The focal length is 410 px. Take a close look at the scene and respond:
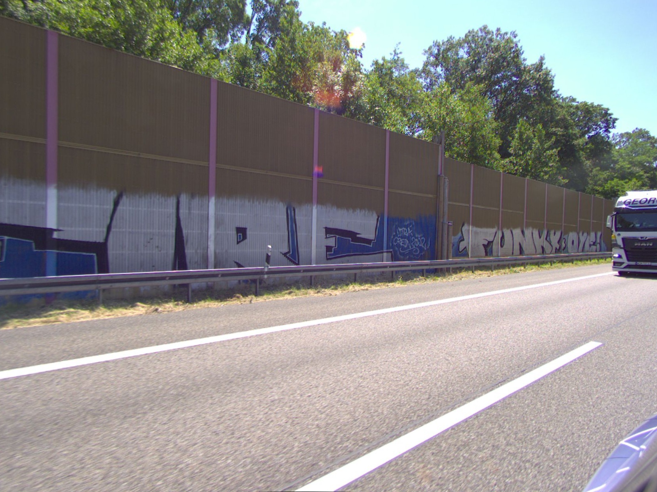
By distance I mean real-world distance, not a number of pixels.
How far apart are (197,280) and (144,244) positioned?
211cm

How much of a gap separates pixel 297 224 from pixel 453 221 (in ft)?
30.5

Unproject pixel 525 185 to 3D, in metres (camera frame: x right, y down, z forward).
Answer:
(14.23, -4.19, 30.28)

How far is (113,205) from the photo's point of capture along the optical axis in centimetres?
985

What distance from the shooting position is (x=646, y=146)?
7606cm

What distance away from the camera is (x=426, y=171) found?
19086 mm

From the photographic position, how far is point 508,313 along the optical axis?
8.69 meters

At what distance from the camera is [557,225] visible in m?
34.6

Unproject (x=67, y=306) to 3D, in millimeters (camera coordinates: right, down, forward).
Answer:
(-5630, 1268, 8526)

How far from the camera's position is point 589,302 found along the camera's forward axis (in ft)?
34.3

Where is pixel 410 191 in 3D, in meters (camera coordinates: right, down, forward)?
(3.59, -2.31, 18.24)

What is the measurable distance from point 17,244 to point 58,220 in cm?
95

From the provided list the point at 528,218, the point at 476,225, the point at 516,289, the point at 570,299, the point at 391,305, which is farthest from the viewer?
the point at 528,218

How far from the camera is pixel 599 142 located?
7644cm

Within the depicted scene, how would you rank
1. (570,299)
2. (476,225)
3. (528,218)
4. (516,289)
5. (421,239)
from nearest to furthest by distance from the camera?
1. (570,299)
2. (516,289)
3. (421,239)
4. (476,225)
5. (528,218)

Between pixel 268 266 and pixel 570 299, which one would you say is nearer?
pixel 570 299

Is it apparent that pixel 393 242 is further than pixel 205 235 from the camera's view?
Yes

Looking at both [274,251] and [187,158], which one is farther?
[274,251]

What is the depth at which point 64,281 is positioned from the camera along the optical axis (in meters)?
7.70

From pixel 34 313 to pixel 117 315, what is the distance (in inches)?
76.5

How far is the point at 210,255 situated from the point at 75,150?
427cm

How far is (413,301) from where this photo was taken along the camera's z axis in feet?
33.4

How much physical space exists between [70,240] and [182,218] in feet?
9.15
